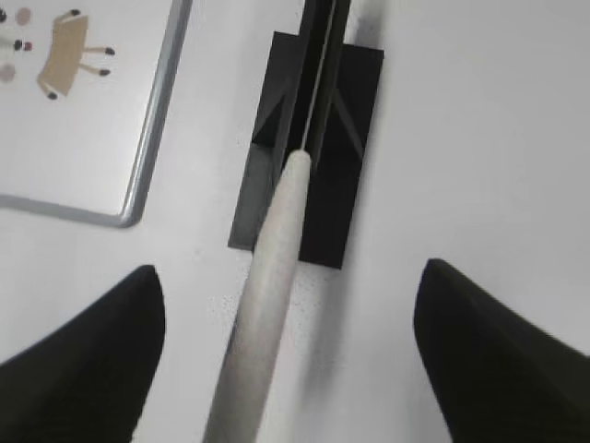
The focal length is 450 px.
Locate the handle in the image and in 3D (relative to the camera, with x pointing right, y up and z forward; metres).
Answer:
(276, 249), at (-0.008, -0.016, 0.164)

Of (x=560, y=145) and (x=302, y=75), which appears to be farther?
(x=560, y=145)

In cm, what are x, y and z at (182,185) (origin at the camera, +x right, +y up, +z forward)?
(-7.9, 1.3, 31.3)

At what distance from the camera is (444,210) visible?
308 mm

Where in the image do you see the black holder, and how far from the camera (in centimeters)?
(312,140), 18.3 centimeters

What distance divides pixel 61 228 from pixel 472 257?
279mm

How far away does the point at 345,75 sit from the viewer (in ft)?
1.022

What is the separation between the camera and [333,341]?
0.994 ft

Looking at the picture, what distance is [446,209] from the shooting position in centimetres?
30.8

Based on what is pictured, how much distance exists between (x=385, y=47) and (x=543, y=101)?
0.373 feet

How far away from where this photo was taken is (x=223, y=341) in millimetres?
304

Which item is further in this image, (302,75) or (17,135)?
(17,135)

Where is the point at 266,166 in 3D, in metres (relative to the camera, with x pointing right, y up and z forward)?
(-0.020, 0.026, 0.309)

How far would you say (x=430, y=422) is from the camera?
299 mm

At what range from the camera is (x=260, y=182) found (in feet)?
1.010

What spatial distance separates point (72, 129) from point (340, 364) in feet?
0.790

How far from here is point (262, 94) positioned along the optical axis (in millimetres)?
314

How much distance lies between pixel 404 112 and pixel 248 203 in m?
0.125
